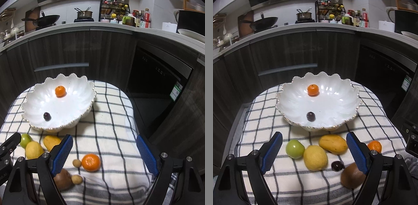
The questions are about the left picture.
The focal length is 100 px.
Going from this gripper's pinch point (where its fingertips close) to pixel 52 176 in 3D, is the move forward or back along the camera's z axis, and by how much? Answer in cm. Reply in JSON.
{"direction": "back", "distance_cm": 7.6}

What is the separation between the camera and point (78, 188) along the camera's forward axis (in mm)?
160

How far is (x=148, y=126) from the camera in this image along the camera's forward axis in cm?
59.0

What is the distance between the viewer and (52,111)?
1.077 ft

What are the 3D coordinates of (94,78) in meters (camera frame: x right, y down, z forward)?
(-0.075, -0.238, 0.956)

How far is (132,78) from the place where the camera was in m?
0.85

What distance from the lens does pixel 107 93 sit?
1.415 feet

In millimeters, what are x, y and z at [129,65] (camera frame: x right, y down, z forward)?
(263, -361, 871)

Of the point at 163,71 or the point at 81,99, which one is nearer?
the point at 81,99

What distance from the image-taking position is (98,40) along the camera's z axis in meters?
0.69

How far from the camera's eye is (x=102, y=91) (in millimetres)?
440

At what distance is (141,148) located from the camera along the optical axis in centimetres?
9.1

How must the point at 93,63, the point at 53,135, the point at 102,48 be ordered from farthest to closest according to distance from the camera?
the point at 93,63, the point at 102,48, the point at 53,135

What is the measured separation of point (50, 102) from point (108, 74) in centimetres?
68.8

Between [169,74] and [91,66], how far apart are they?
0.68 meters

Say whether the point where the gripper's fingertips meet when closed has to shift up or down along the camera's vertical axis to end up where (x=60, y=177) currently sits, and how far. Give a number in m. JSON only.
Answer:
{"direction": "down", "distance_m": 0.108}

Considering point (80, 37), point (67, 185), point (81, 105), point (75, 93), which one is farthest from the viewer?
point (80, 37)

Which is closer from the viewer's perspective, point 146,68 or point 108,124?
point 108,124

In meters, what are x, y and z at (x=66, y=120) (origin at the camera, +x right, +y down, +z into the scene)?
(-0.120, 0.060, 0.303)

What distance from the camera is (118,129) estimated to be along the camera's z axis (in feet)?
0.98

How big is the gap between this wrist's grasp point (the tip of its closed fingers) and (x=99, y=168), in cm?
14.7

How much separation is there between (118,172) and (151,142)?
0.43 meters

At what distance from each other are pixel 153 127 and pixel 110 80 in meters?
0.63

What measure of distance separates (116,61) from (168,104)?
619 mm

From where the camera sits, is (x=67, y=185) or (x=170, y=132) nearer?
(x=67, y=185)

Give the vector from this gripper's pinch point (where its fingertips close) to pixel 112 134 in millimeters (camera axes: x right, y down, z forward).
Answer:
(27, 54, 158)

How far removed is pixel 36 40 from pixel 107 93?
82.6 centimetres
